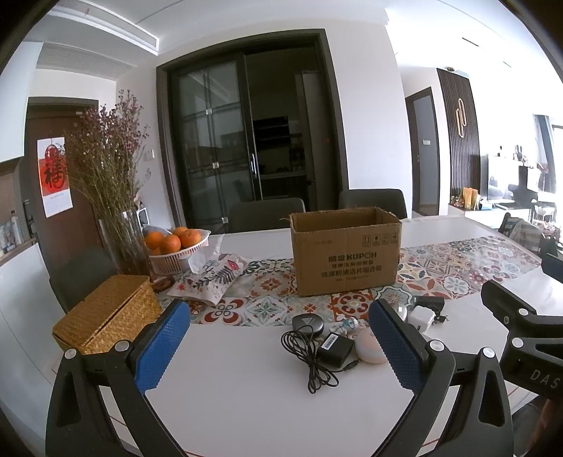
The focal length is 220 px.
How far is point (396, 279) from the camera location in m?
0.463

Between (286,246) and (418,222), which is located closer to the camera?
(286,246)

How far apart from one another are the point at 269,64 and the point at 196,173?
1264 mm

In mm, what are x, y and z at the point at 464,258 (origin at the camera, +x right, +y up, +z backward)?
(558, -59, -473)

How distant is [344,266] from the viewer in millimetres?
426

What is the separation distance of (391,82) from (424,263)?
1.664 meters

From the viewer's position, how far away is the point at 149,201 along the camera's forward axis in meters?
1.805

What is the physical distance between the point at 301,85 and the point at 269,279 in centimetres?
180.6

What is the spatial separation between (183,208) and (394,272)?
1.925 m

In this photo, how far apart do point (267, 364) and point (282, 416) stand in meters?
0.098

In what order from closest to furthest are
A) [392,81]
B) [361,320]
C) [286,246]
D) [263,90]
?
[361,320] < [286,246] < [392,81] < [263,90]

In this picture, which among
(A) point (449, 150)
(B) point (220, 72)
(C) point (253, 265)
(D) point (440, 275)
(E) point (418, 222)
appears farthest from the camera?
(A) point (449, 150)

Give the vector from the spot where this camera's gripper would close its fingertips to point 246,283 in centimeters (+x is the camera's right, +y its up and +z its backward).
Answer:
(-8.6, -8.0, -42.1)

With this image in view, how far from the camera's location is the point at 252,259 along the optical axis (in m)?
0.680

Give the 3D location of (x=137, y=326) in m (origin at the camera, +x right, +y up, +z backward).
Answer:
(-0.295, -0.182, -0.351)

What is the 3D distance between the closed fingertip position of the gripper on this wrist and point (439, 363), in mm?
98

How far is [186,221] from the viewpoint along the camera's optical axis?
1964 mm

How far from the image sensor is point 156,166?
5.526 ft

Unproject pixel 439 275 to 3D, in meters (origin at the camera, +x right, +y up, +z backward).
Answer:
(0.410, -0.093, -0.438)

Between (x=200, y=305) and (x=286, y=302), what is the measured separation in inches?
7.94

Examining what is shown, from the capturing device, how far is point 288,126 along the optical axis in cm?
182.6

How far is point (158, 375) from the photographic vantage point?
0.066 metres

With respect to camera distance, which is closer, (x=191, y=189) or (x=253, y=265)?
(x=253, y=265)

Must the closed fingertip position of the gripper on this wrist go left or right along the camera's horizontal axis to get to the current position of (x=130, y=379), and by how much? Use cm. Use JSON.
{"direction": "left", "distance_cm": 4.8}

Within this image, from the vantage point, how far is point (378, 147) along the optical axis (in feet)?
4.905

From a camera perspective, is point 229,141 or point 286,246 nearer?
point 286,246

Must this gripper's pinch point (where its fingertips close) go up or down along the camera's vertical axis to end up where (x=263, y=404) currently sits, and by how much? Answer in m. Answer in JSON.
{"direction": "down", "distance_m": 0.192}
